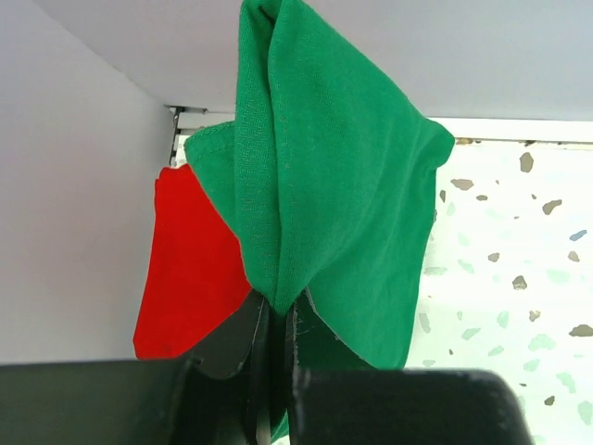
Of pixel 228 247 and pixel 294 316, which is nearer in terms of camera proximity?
pixel 294 316

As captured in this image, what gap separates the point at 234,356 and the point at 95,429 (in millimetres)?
45

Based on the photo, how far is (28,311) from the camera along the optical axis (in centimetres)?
30.3

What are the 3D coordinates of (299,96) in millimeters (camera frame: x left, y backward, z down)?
(1, -118, -42)

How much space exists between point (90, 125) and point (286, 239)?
0.33 m

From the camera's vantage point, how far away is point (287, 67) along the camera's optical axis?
0.376 feet

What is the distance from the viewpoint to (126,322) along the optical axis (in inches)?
16.30

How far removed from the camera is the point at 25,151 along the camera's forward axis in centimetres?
28.9

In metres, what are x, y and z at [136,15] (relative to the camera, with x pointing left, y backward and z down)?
(0.130, -0.280, -0.165)

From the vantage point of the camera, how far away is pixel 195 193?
366 mm

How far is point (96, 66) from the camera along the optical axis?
348mm

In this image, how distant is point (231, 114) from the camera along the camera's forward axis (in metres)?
0.44

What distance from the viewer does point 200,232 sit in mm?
356

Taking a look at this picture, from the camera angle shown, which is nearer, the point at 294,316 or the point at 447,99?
the point at 294,316

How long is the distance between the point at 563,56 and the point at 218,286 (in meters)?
0.33

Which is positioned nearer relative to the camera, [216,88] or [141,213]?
[216,88]

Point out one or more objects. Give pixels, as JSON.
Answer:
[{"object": "green t-shirt", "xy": [324, 185]}]

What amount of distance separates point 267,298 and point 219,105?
14.40 inches
